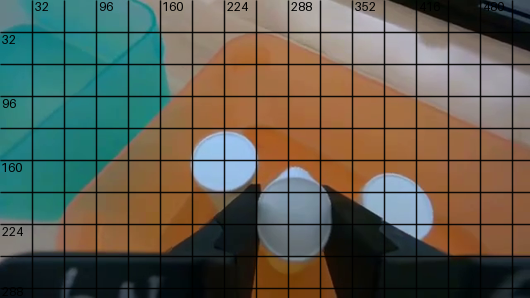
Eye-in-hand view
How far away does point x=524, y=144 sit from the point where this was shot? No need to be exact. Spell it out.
eighteen centimetres

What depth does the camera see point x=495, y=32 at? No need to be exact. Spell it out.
twenty-three centimetres

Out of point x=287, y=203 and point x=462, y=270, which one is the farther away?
point x=287, y=203

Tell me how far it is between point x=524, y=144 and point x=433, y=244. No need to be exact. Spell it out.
eleven centimetres

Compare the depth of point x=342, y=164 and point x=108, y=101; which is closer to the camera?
point x=108, y=101

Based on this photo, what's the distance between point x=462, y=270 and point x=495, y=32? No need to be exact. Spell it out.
twenty-nine centimetres

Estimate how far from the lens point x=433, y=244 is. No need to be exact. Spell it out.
fifteen centimetres

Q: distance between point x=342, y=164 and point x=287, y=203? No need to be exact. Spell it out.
ten centimetres

